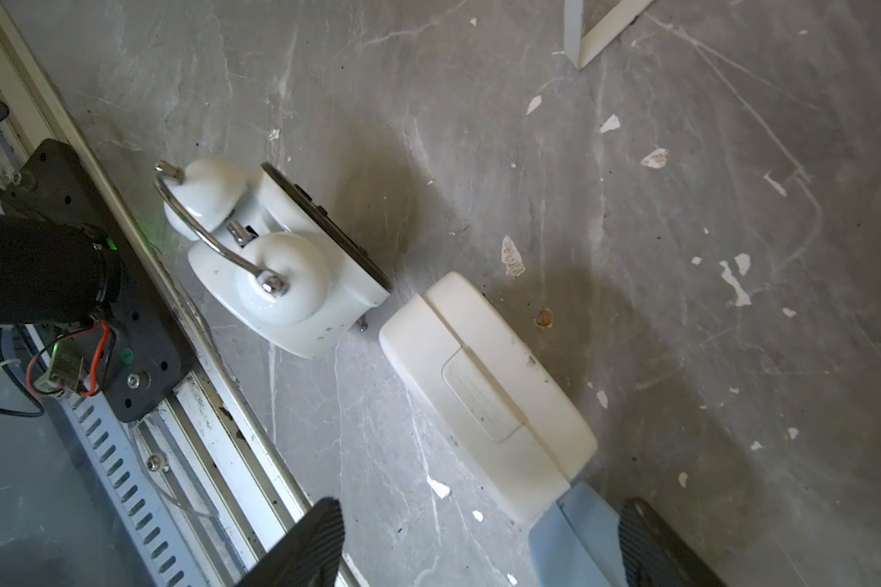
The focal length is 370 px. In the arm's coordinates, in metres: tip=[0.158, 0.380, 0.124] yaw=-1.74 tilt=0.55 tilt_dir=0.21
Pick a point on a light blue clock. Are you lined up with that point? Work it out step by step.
Light blue clock: at (572, 557)
Where the gripper would land: (492, 478)
Error right in the picture ~ 0.026 m
Error up in the picture ~ -0.034 m
Picture right, in the arm's axes = (cos(yaw), sin(yaw)) = (cos(-1.74), sin(-1.74)) = (-0.168, -0.986)
Picture up, in the arm's axes = (-sin(yaw), cos(yaw)) = (0.986, -0.168)
Move = error right * picture right + error up * picture up = 0.026 * (-0.168, -0.986) + (-0.034) * (0.986, -0.168) = (-0.038, -0.020) m
Goal = tip + move = (0.158, 0.380) + (-0.038, -0.020) = (0.120, 0.360) m
Distance to move = sqrt((-0.038)**2 + (-0.020)**2) = 0.043 m
Lined up (within 0.02 m)? 0.043 >= 0.02, so no
